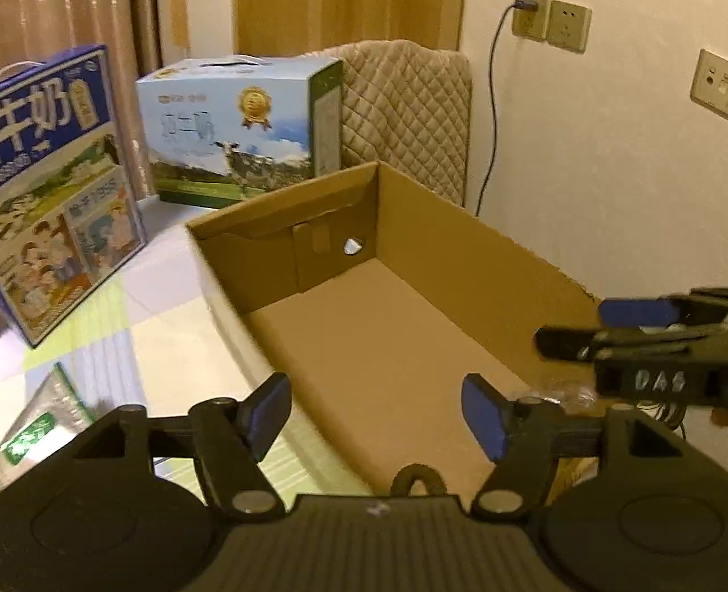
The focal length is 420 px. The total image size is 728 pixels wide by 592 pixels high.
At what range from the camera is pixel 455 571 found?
46 mm

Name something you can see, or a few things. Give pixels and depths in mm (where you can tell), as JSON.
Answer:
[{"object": "green-and-white pouch", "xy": [23, 430]}, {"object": "dark blue milk carton", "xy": [46, 193], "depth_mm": 367}, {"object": "open cardboard box", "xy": [390, 328], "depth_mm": 427}, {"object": "pale blue milk carton", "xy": [243, 131], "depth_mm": 477}]

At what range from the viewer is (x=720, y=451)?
0.568 meters

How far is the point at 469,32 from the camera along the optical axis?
70.8 cm

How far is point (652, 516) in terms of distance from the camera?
48mm

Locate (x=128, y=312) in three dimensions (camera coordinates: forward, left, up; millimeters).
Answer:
(436, 274, -21)

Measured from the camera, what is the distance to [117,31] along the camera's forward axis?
2.996 feet

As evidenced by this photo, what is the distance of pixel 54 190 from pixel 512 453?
51.2 cm

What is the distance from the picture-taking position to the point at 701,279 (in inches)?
22.00

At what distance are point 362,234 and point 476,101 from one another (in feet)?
1.703

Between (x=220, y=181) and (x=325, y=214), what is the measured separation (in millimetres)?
197

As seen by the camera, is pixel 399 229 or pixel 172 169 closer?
pixel 399 229

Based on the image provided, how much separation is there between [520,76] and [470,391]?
2.456 feet

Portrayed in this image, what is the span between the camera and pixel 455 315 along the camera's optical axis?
0.409 meters

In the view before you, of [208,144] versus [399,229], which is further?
[208,144]

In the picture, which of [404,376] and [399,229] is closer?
[404,376]

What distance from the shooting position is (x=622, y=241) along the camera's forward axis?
0.667 meters

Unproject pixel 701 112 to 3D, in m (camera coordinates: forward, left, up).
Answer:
(0.445, -0.519, 0.278)
